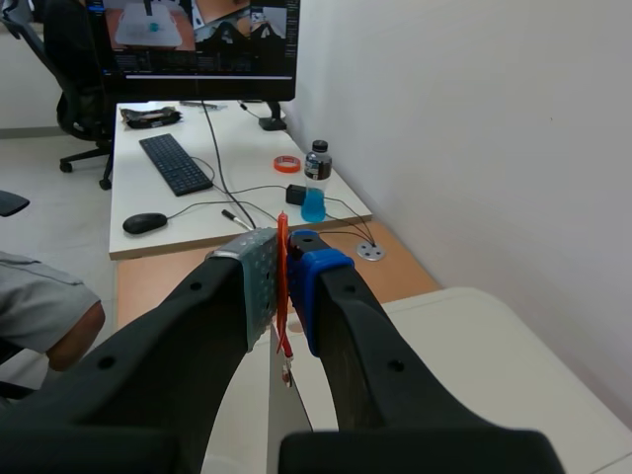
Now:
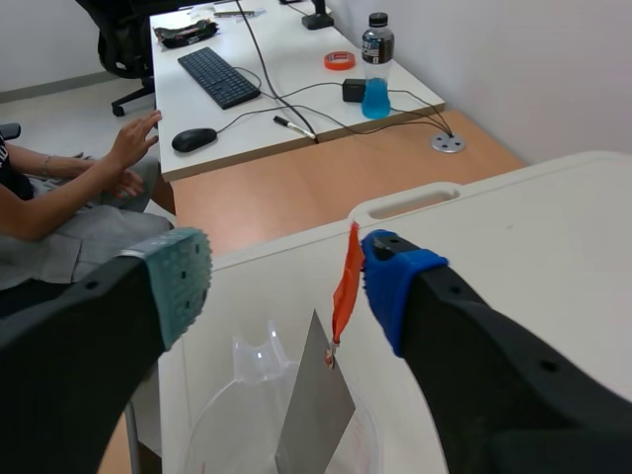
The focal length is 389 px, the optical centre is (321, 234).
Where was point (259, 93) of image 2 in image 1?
[211, 185]
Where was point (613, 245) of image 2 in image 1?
[466, 365]
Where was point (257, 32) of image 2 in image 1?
[216, 126]
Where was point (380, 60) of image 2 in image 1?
[319, 177]
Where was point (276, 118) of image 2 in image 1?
[224, 212]
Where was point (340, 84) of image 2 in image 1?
[284, 188]
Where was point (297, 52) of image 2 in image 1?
[251, 151]
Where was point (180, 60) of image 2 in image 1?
[141, 142]
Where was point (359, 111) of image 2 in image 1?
[299, 213]
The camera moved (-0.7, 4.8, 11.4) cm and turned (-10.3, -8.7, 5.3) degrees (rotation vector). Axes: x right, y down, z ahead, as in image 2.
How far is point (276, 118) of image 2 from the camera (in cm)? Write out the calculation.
Match in image 1: (224, 212)
Lens distortion: small
With the camera's turn undone = (224, 212) rotated by (10.3, 8.7, -5.3) degrees = (279, 148)
Disparity in y = 148 - 118 = 30 px
Pixels from centre = 148 - 234 = -86 px
Depth = (focal length * move down - pixels from centre * move ahead) / disparity = (389 * 4.8 - (-86) * 11.4) / 30 = (1867.2 - (-980.4)) / 30 = 2847.6 / 30 = 94.9 cm
